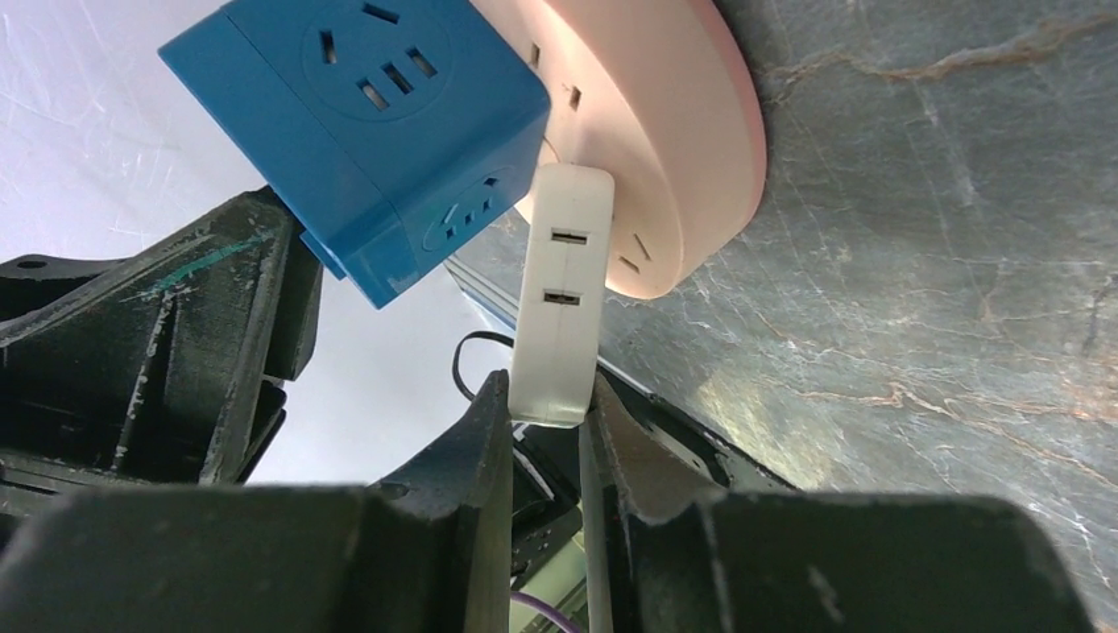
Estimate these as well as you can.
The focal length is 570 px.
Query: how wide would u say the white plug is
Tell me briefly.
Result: To fit around the white plug, the fingers should spread 1.7 cm.
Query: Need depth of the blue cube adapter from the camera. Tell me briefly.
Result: Looking through the camera, the blue cube adapter is about 12.2 cm away.
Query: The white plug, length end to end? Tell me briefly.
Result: Taking its longest dimension, the white plug measures about 5.7 cm.
